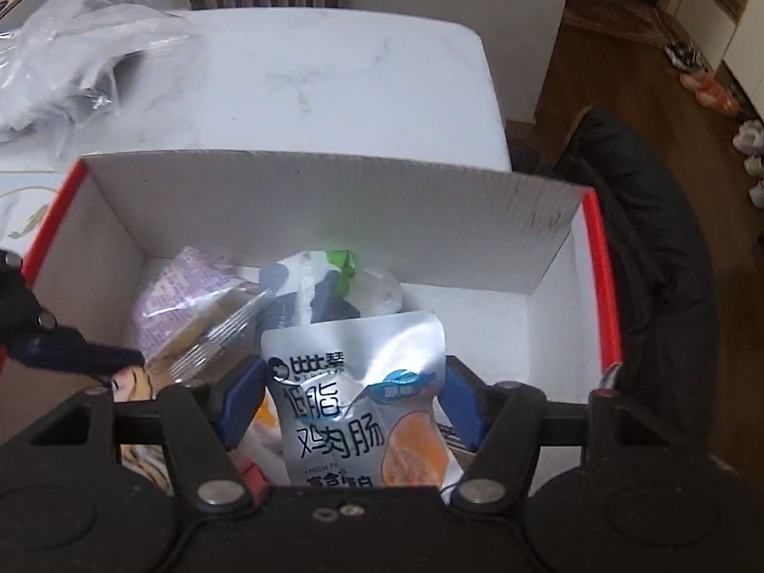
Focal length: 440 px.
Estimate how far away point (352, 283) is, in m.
0.231
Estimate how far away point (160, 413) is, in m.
0.078
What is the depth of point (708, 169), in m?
1.129
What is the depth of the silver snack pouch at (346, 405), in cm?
12.8
